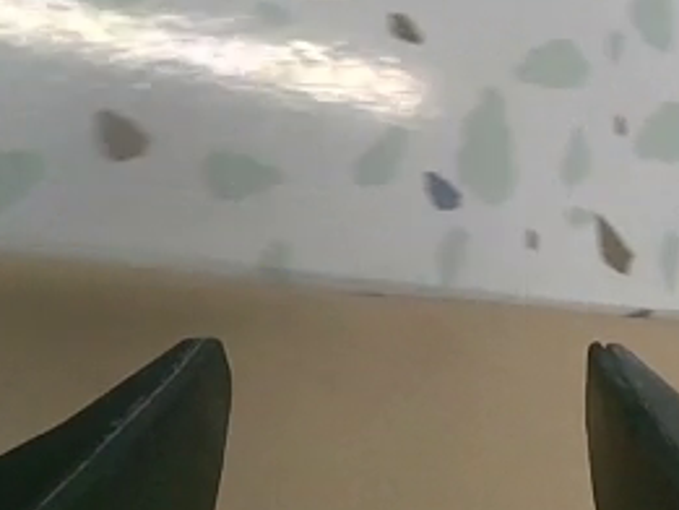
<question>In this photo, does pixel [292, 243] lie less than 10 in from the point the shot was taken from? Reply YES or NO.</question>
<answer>YES</answer>
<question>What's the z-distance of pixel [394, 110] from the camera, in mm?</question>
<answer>About 222 mm.</answer>
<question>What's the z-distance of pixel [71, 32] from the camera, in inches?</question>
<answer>Looks like 7.6 in.</answer>
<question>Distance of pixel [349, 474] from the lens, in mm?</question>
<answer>I'd say 233 mm.</answer>
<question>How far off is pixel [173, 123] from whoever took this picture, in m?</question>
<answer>Roughly 0.202 m from the viewpoint.</answer>
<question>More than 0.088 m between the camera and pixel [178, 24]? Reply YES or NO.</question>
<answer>YES</answer>
